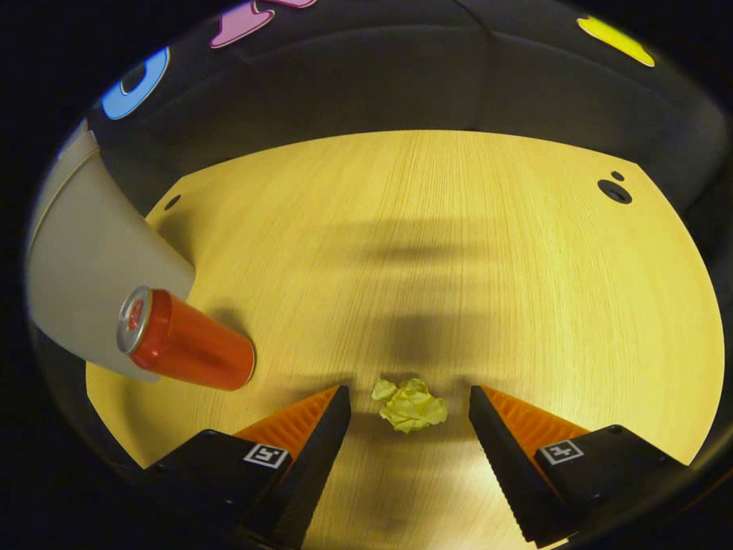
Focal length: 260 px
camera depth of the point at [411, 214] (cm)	25.3
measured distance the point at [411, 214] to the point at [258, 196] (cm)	24.2
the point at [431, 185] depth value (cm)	27.9
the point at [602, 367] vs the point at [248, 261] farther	point at [248, 261]
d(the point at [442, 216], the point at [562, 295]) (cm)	14.5
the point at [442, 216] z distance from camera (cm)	24.5
